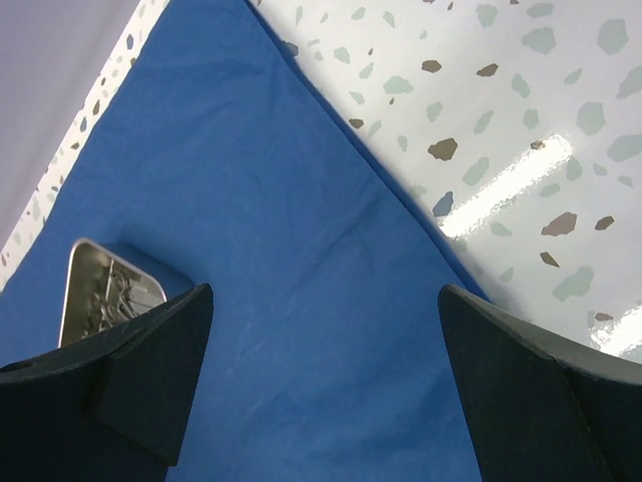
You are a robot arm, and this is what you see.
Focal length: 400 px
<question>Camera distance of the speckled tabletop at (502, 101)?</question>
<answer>It's 24.8cm away.</answer>
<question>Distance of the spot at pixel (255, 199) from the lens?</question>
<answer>It's 34.0cm away.</answer>
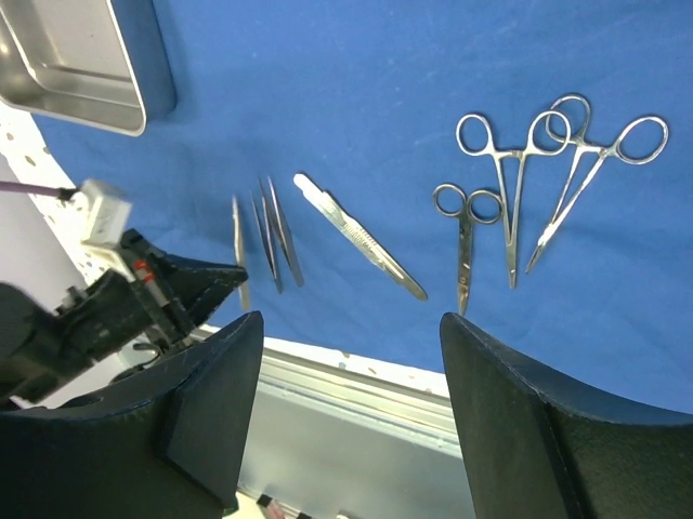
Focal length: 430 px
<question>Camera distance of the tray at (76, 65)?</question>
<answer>It's 43.1cm away.</answer>
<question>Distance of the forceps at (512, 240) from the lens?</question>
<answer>It's 31.2cm away.</answer>
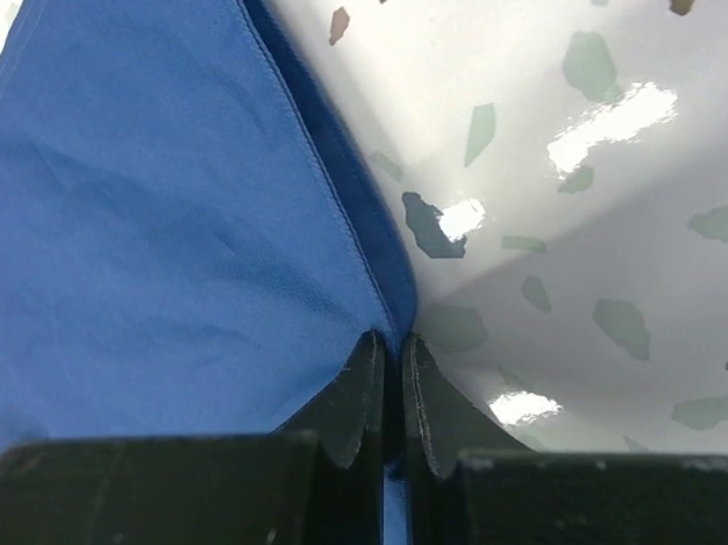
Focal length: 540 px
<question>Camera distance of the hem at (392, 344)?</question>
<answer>It's 13.9cm away.</answer>
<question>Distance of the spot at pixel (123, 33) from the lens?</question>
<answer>It's 16.7cm away.</answer>
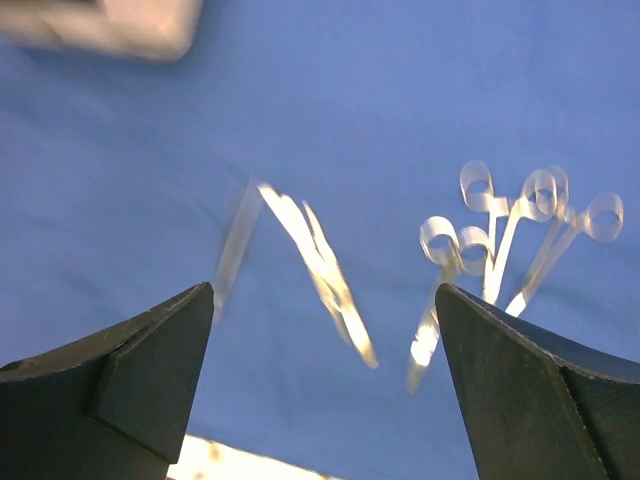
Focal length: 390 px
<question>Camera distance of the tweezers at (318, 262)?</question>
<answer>It's 33.0cm away.</answer>
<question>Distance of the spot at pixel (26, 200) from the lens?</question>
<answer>It's 39.6cm away.</answer>
